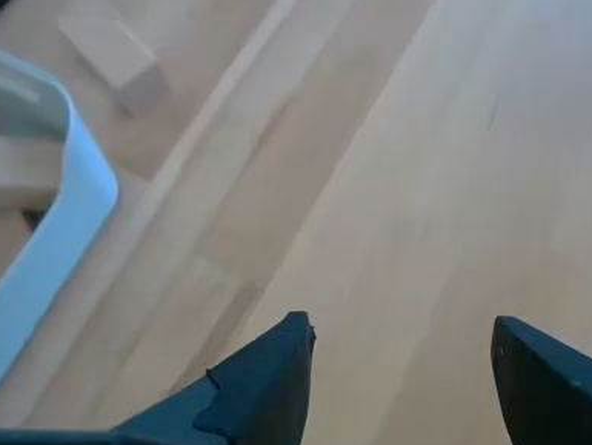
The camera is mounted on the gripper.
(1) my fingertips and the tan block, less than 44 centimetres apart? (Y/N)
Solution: Y.
